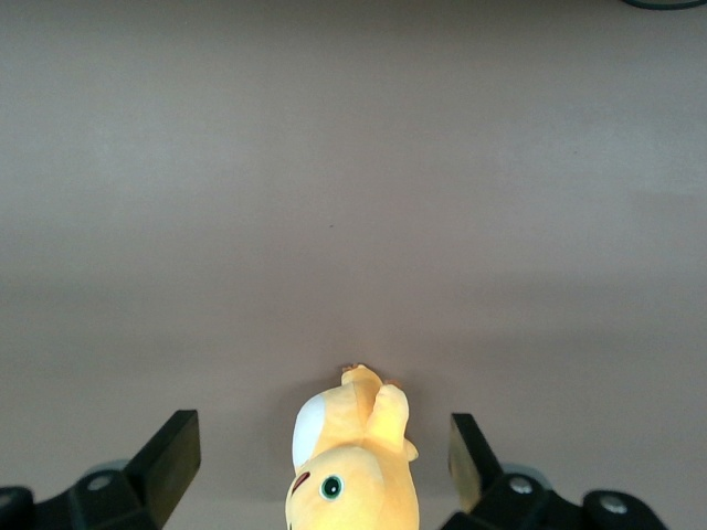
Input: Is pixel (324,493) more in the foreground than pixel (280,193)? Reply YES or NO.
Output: YES
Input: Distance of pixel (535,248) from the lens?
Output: 52.4 cm or so.
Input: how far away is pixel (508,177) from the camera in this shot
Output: Maybe 51.6 cm.
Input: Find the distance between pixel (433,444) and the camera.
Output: Pixel (433,444) sits about 56.4 cm away.
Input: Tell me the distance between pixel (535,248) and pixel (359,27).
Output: It's about 32.8 cm.
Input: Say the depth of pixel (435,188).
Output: The camera is 51.7 cm from pixel (435,188).
